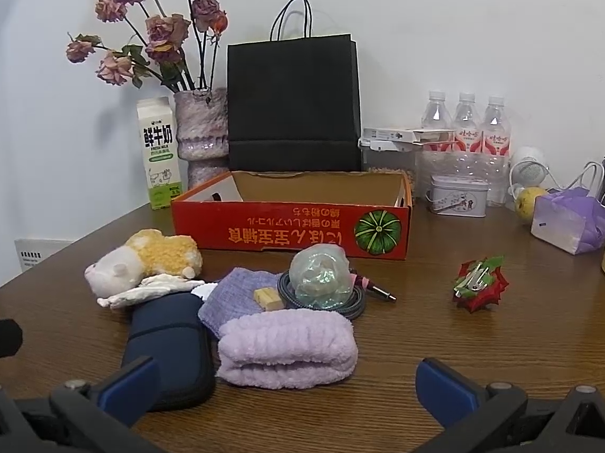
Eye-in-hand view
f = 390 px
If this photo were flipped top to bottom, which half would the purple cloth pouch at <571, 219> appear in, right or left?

right

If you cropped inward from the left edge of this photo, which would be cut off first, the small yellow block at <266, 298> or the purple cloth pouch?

the small yellow block

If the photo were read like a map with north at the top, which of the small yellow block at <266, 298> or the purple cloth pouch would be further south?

the small yellow block

